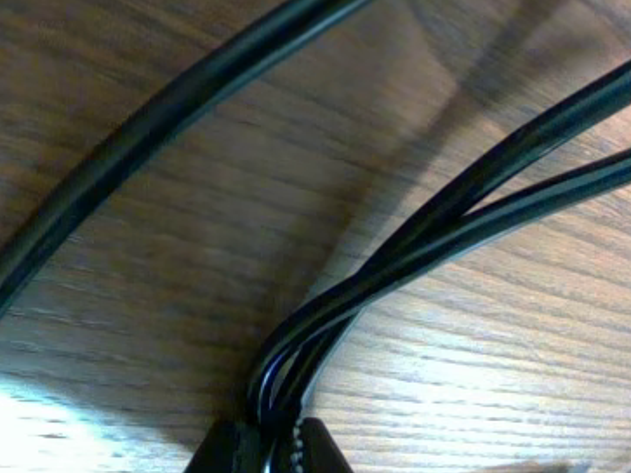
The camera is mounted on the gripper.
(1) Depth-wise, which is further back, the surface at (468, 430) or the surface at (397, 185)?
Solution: the surface at (468, 430)
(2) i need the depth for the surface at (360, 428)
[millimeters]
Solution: 106 mm
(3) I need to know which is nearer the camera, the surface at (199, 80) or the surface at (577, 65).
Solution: the surface at (199, 80)
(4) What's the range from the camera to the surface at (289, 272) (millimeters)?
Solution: 79 mm
